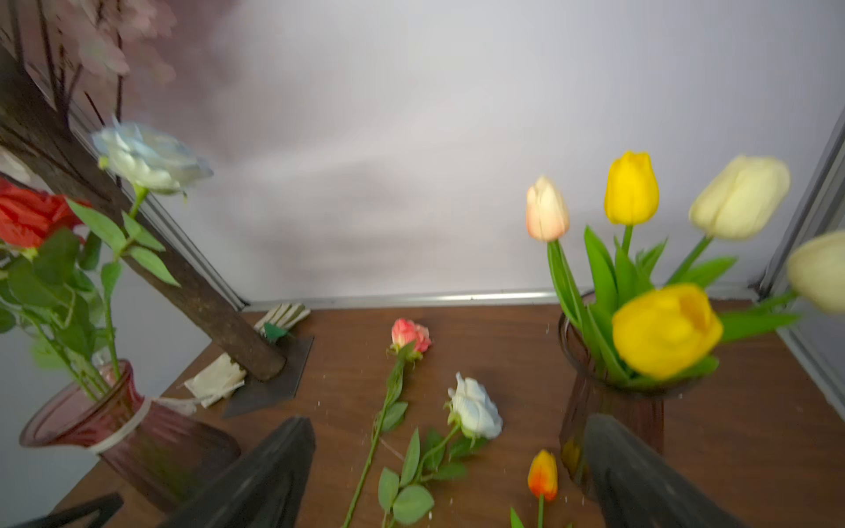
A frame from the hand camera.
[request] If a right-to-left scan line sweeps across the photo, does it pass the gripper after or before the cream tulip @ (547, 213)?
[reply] after
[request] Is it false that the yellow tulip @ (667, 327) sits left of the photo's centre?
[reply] yes
